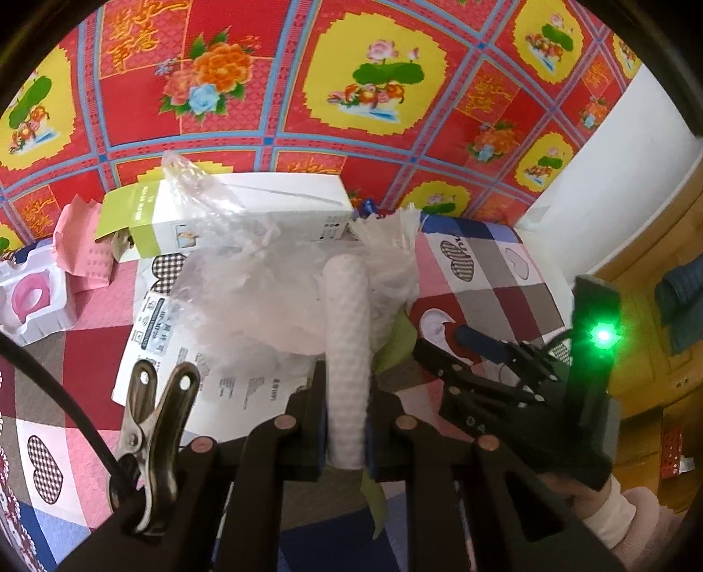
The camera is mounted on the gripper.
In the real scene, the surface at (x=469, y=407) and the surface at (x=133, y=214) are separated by two hundred sixty-three millimetres, point to point.
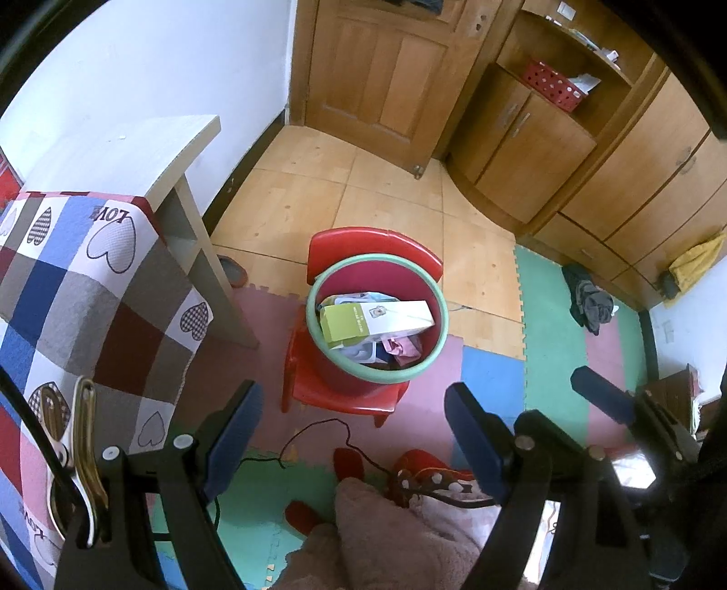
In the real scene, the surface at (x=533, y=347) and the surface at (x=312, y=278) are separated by one thousand fifty-eight millimetres, point to point.
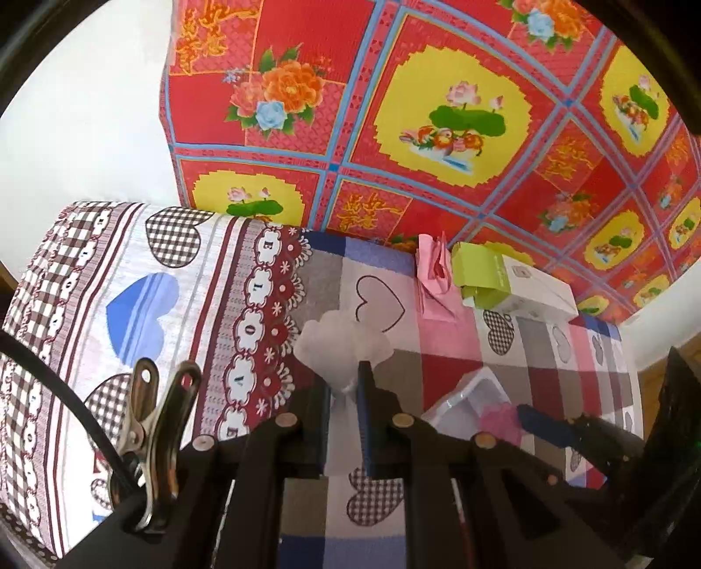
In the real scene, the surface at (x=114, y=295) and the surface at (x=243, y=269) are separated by one hundred twenty-seven millimetres, point to point.
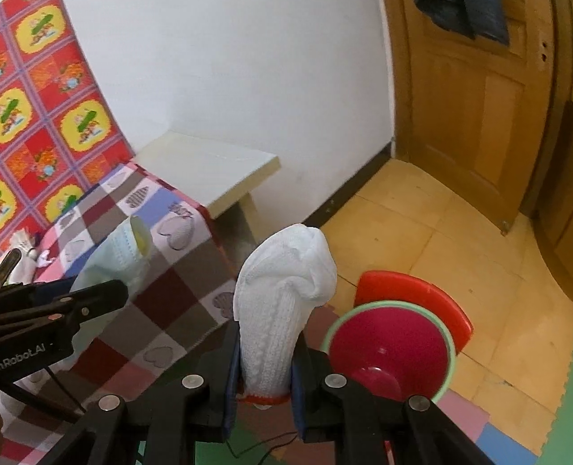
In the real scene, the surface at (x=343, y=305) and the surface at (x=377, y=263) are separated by two hundred fifty-two millimetres, point to point.
